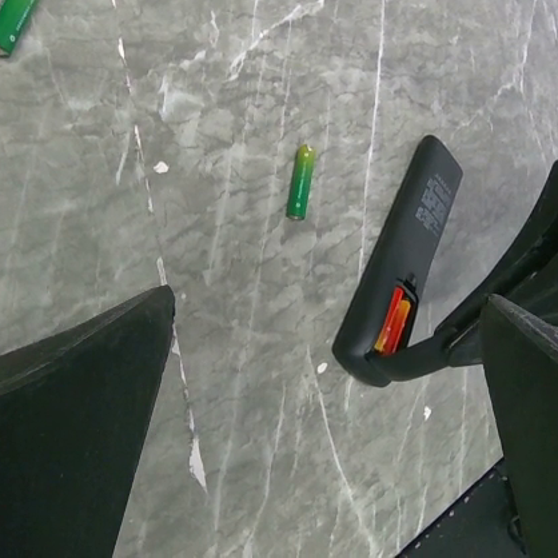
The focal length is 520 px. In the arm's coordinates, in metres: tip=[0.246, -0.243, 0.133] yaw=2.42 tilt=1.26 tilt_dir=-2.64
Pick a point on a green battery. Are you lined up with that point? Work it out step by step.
Green battery: at (6, 30)
Spot straight below the gripper: (136, 320)
Offset right in the image ~ -0.068 m
Offset up in the image ~ 0.106 m
Image right, in the arm's axes = (cos(yaw), sin(yaw)) = (cos(2.42), sin(2.42)) = (-0.751, 0.661)
Image up, in the arm's axes = (-sin(yaw), cos(yaw)) = (-0.661, -0.751)
Move = offset right * image right + offset up * image up = -0.068 * (-0.751, 0.661) + 0.106 * (-0.661, -0.751) = (-0.019, -0.125) m
Target = tip + move = (0.246, -0.243) + (-0.019, -0.125) = (0.227, -0.368) m
Length of the move = sqrt((-0.019)**2 + (-0.125)**2) = 0.126 m
Lined up (within 0.02 m)? 0.126 >= 0.02, so no
